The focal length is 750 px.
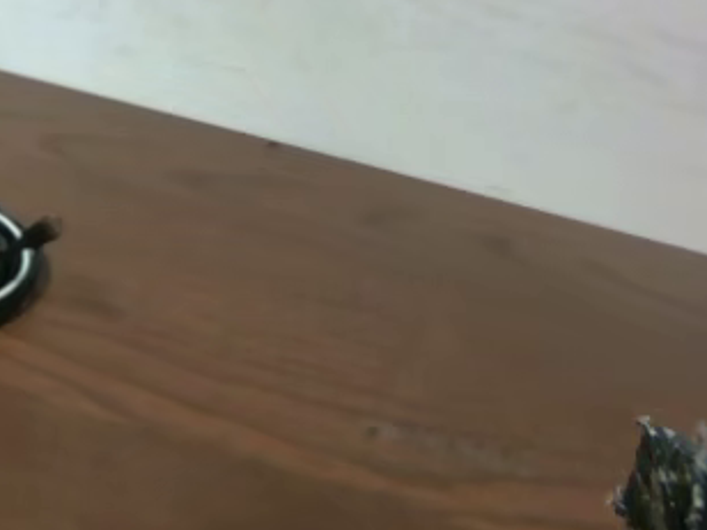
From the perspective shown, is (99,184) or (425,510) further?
(99,184)

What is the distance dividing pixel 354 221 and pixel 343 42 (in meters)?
0.15

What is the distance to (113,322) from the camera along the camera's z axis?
1.219ft

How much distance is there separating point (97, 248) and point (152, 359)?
0.10m

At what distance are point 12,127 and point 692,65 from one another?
0.49 metres

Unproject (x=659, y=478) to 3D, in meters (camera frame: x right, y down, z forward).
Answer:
(0.036, 0.025, 0.095)

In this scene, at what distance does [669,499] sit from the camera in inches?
3.66

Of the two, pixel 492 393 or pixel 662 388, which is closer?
pixel 492 393

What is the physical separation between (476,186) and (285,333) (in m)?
0.28

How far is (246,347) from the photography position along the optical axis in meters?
0.39

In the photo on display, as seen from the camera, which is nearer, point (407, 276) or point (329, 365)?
point (329, 365)

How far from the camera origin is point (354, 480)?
0.33 meters

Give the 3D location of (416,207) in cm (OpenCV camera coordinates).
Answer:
(4.5, -4.3, 57.4)

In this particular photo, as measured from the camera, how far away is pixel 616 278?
1.822 ft

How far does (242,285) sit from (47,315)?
0.374ft

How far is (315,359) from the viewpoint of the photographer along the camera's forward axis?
391 mm

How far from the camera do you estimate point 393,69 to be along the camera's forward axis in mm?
581

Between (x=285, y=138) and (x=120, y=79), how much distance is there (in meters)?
0.15

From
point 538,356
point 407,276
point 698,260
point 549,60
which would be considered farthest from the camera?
point 698,260

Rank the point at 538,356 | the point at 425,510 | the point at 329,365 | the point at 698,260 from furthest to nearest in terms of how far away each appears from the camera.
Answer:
the point at 698,260, the point at 538,356, the point at 329,365, the point at 425,510

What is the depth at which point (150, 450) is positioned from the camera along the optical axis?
310 mm

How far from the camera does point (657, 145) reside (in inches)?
23.49

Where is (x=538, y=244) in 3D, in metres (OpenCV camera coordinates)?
(0.131, -0.016, 0.571)
